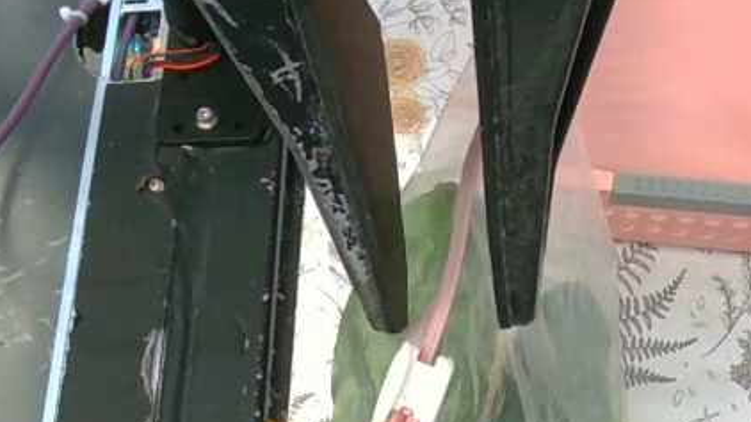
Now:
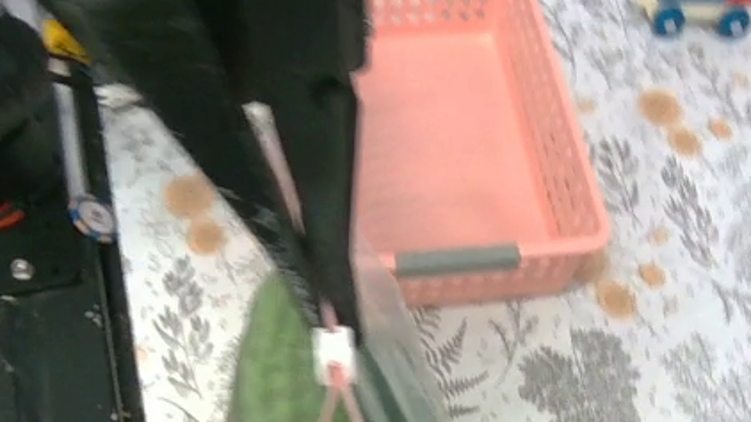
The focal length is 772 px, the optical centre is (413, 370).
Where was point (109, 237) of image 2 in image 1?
[302, 98]
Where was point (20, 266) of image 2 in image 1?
[205, 115]
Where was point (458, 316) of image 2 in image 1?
[678, 262]
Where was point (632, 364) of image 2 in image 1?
out of view
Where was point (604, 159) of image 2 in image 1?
out of view
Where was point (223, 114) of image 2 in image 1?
moved
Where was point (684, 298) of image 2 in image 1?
out of view
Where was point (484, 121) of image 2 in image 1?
out of view
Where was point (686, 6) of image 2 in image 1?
out of view
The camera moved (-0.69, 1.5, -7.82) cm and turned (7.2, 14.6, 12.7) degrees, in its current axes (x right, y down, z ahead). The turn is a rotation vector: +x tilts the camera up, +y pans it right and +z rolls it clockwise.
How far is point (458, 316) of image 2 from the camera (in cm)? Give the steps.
Same point in image 1: (678, 262)
Lens distortion: small
With the camera's turn undone = (678, 262) rotated by (-7.2, -14.6, -12.7) degrees = (453, 331)
Parallax in y = 331 - 316 = 15 px
Pixels from centre = 331 - 370 = -39 px
Depth = (focal length × move down - pixels from centre × move ahead) / parallax = (772 × 1.5 - (-39) × (-7.82)) / 15 = (1158 - 304.98) / 15 = 853.02 / 15 = 56.9 cm
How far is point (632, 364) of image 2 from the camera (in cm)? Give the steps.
Same point in image 1: out of view, so can't triangulate
Depth ≈ 55.9 cm
